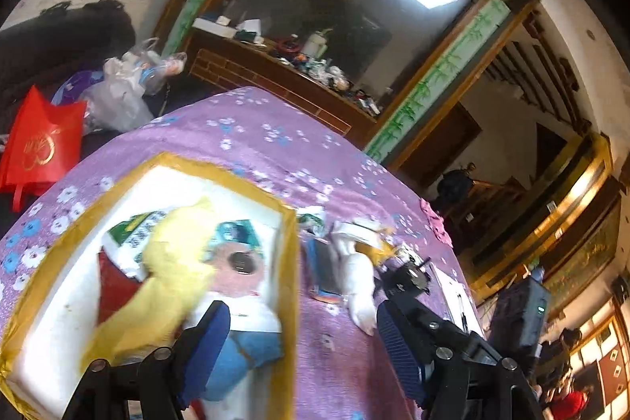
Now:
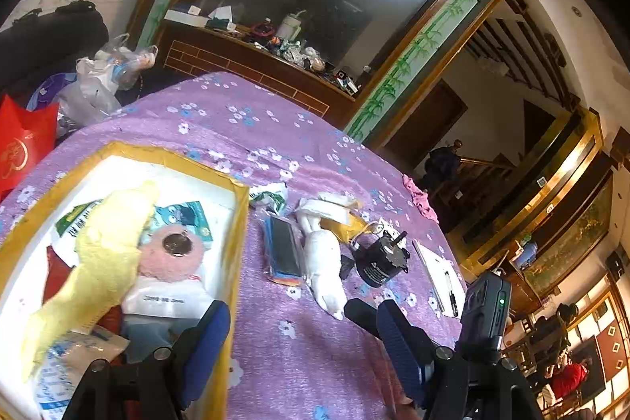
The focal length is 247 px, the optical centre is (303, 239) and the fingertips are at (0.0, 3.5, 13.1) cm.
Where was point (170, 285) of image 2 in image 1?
[233, 300]
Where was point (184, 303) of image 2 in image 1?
[249, 317]
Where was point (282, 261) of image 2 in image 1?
[326, 280]
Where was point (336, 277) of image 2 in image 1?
[370, 297]
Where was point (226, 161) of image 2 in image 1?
[268, 181]
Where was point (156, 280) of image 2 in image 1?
[219, 294]
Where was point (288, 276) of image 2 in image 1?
[330, 294]
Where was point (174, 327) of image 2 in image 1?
[241, 340]
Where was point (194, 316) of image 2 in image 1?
[257, 329]
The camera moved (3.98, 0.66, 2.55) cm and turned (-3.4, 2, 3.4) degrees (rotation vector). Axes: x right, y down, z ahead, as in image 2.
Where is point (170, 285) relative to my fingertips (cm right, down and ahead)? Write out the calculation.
In image 1: (233, 300)
Lens distortion: too large to triangulate
Depth: about 15.7 cm
Right of the camera: about -9.5 cm
Down from the camera: about 3.3 cm
Offset = (right, down, depth) - fingertips = (-9.5, 3.3, 15.7) - (0.0, 3.5, 13.1) = (-9.5, -0.2, 2.6) cm
Between the fingers? no
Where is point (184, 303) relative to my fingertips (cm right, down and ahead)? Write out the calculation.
In image 1: (249, 317)
Lens distortion: too large to triangulate
Depth: about 15.3 cm
Right of the camera: about -8.2 cm
Down from the camera: about 4.5 cm
Offset = (right, down, depth) - fingertips = (-8.2, 4.5, 15.3) - (0.0, 3.5, 13.1) = (-8.2, 1.0, 2.2) cm
Between the fingers? no
